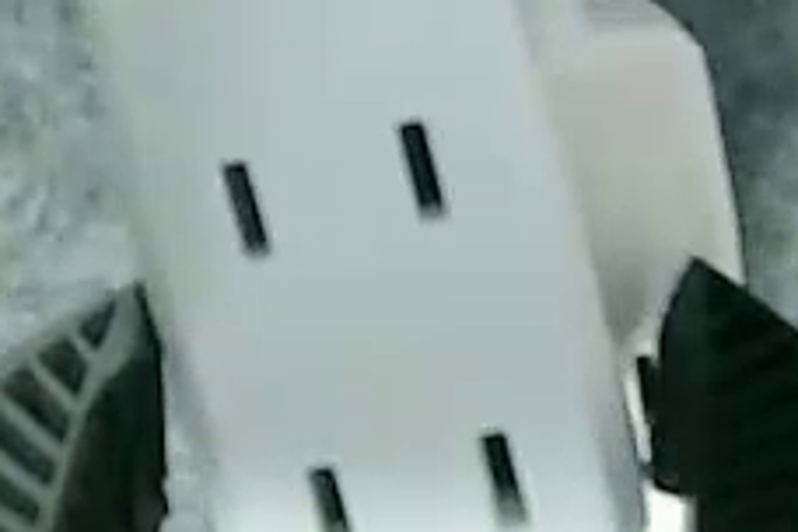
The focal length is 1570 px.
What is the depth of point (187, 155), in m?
0.108
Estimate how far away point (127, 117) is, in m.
0.108
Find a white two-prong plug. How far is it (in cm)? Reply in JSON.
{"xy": [425, 166], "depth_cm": 10.8}
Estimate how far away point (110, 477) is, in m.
0.106
